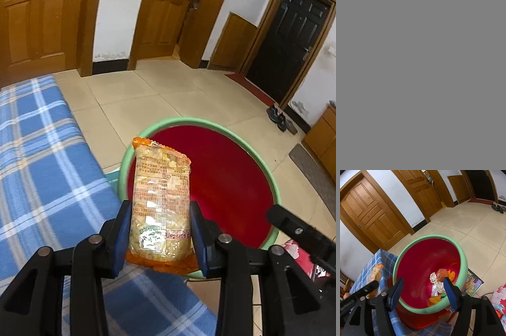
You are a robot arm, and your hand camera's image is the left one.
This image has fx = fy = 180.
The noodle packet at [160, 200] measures 38 mm across.
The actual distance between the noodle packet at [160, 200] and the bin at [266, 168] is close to 232 mm.
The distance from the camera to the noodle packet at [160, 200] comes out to 112 mm.
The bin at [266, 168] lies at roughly 263 mm from the camera.
